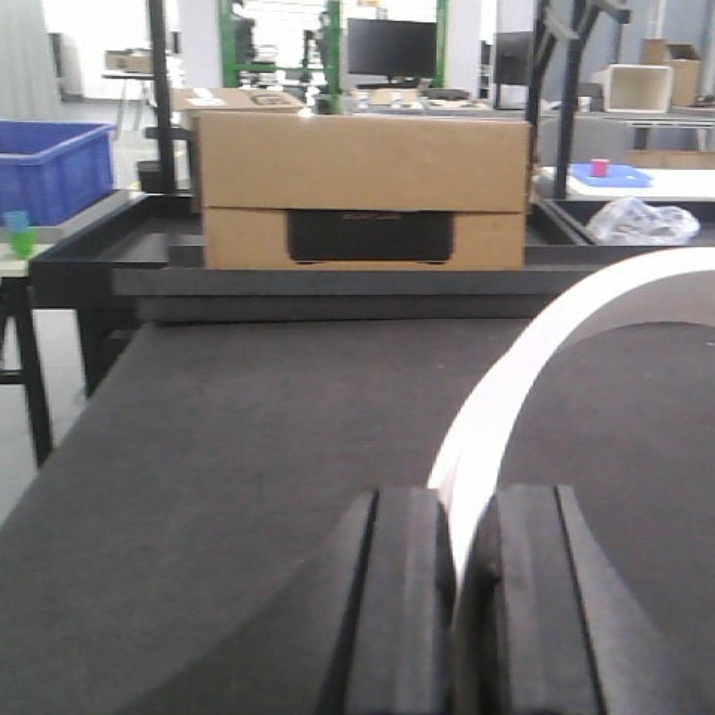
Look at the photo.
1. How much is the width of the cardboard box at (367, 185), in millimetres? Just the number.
212
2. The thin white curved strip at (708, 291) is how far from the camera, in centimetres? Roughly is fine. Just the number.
17
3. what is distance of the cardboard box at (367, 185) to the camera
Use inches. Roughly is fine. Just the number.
41
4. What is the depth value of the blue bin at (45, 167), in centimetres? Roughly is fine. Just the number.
155
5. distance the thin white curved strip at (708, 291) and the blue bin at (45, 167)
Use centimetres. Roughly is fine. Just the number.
168
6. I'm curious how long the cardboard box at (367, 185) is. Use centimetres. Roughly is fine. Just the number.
46
